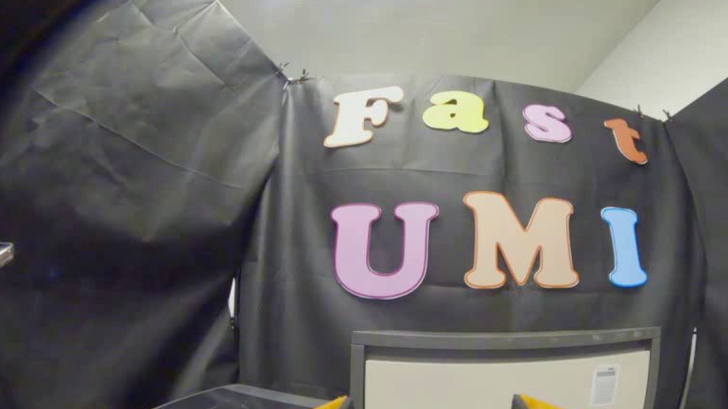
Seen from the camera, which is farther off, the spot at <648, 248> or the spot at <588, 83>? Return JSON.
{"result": "spot at <588, 83>"}
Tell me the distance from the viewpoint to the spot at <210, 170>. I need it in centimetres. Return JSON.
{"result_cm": 81.4}
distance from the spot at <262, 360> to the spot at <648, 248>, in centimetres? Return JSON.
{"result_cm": 121.5}
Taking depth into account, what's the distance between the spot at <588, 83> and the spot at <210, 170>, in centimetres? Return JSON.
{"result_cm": 292.7}
